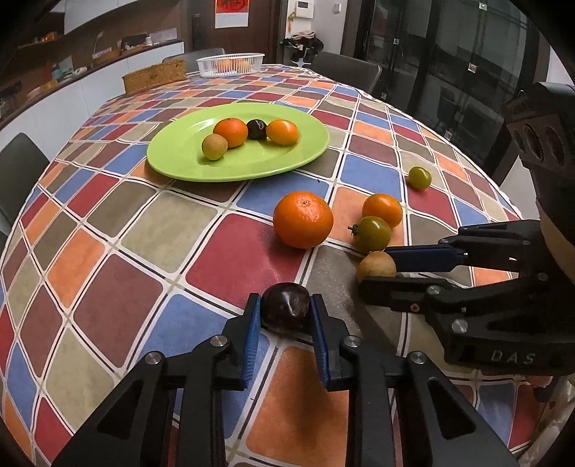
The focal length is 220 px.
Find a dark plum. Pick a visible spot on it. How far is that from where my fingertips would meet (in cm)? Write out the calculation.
Where the fingertips would meet: at (284, 301), depth ~ 13.1 cm
Dark plum: at (286, 309), depth ~ 10.7 cm
Forward = object depth - fingertip depth = 10.7 - 13.1 = -2.4 cm
Right of the fingertips ~ 0.1 cm
Down from the fingertips ~ -0.2 cm
Total distance = sqrt(forward**2 + right**2 + down**2) = sqrt((-2.4)**2 + 0.1**2 + (-0.2)**2) = 2.4 cm
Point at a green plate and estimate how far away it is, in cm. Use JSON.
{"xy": [308, 151], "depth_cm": 21.0}
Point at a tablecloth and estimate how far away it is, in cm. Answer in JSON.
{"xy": [107, 230], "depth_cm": 15.5}
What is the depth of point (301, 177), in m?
0.21
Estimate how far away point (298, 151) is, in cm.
21.6
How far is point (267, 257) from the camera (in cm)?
15.1
